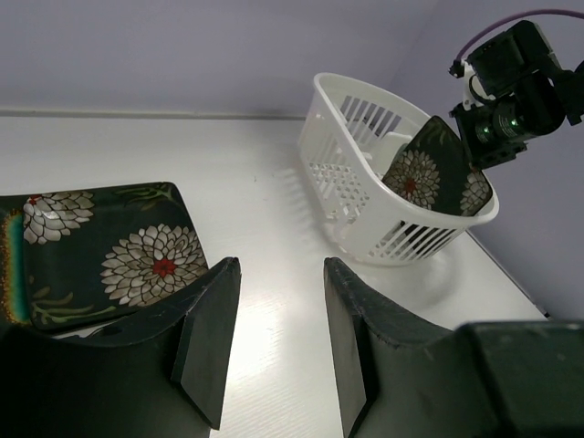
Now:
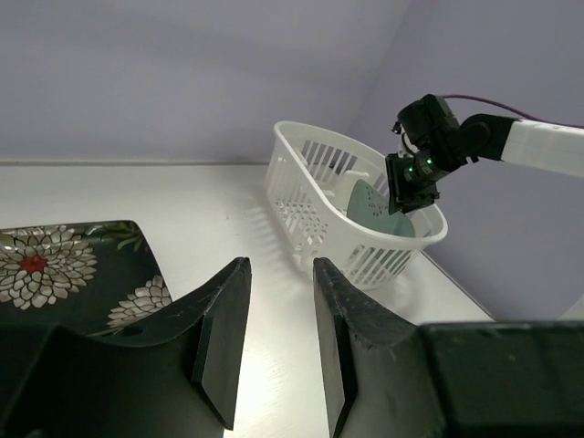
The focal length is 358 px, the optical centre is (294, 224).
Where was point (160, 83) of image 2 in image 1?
[188, 24]
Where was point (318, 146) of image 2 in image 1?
[360, 103]
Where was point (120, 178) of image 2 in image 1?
[146, 130]
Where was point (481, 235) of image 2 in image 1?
[533, 213]
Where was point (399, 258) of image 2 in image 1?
[442, 237]
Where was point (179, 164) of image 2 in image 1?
[207, 117]
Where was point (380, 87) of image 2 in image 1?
[435, 35]
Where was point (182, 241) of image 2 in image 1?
[208, 203]
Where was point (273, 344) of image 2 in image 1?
[299, 321]
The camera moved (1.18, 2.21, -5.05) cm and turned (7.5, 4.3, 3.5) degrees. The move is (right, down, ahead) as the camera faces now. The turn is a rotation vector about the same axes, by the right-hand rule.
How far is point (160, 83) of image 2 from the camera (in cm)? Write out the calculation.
Match in image 1: (188, 24)
Lens distortion: small
Corrected for the turn = (188, 24) rotated by (-7.5, -4.3, -3.5) degrees = (155, 85)
Parallax in x = 155 − 160 = -5 px, too small to triangulate
Estimated depth ≈ 70.9 cm
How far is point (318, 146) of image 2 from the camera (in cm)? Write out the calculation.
Match in image 1: (360, 103)
Lens distortion: small
Corrected for the turn = (360, 103) rotated by (-7.5, -4.3, -3.5) degrees = (325, 151)
Parallax in x = 325 − 318 = 7 px, too small to triangulate
Estimated depth ≈ 85.2 cm
